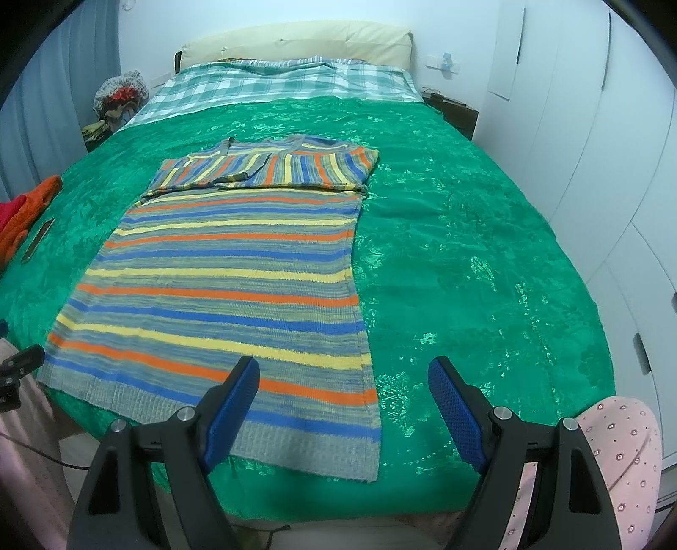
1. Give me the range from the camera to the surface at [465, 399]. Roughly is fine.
Around 3in.
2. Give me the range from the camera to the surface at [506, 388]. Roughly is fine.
Around 6in.
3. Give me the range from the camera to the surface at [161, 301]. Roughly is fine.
Around 8in.
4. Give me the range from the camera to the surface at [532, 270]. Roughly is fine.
Around 9in.
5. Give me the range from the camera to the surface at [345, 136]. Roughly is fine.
Around 19in.
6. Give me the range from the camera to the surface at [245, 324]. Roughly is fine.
Around 8in.
